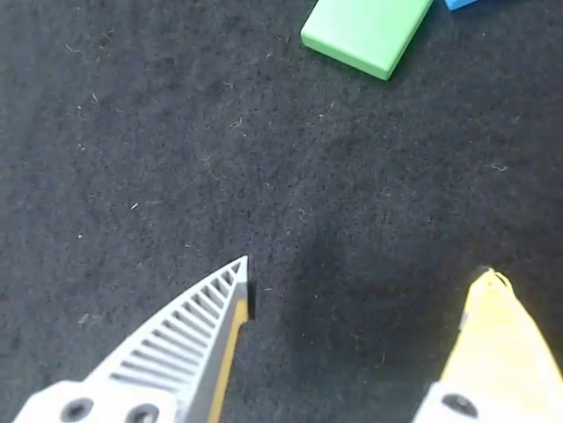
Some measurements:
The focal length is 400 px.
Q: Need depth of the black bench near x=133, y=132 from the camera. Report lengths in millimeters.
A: I'd estimate 162 mm.
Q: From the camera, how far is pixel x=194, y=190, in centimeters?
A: Roughly 15.2 cm.
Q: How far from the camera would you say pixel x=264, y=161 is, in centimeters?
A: Approximately 14.8 cm.
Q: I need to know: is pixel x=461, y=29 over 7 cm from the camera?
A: yep
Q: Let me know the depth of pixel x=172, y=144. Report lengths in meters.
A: Close to 0.157 m.
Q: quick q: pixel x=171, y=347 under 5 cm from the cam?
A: nope
